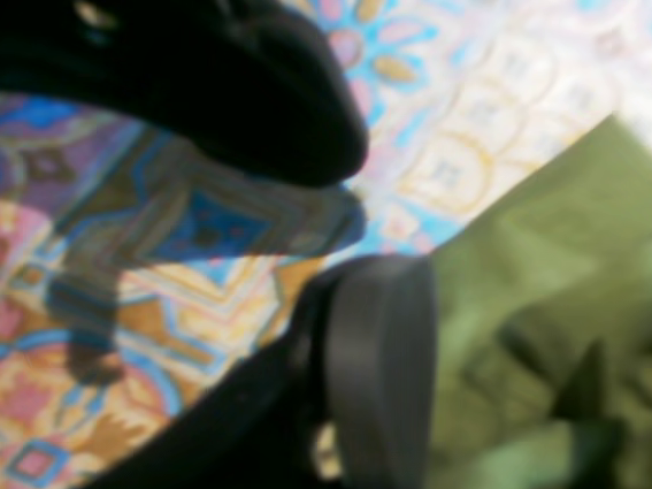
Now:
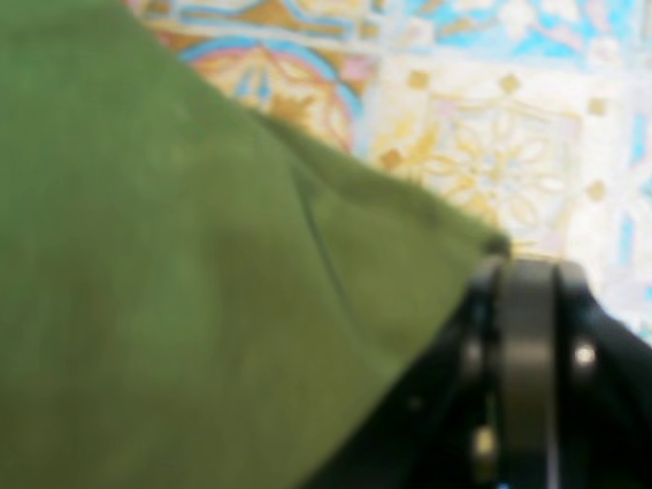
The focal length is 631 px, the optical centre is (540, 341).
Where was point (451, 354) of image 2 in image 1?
on the gripper
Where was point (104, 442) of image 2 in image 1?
[619, 476]
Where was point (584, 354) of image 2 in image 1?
on the gripper
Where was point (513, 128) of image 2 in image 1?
out of view
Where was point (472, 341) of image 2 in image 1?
on the gripper
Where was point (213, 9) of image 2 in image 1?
out of view
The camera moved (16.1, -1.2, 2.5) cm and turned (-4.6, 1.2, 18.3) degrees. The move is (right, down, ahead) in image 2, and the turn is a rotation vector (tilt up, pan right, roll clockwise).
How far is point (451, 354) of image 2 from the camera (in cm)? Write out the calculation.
In image 1: it moves with the camera, so can't triangulate
Estimated depth ≈ 9.1 cm
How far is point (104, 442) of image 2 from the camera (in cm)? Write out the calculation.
In image 1: (619, 476)
Lens distortion: small
Corrected for the turn = (619, 476) rotated by (4.6, -1.2, -18.3) degrees = (635, 395)
Shift in x = 635 - 104 = 531 px
Pixels from centre = 635 - 540 = 95 px
Depth = (focal length * move right - pixels from centre * move ahead) / shift = (631 * 16.1 - 95 * 2.5) / 531 = (10159.1 - 237.5) / 531 = 9921.6 / 531 = 18.7 cm
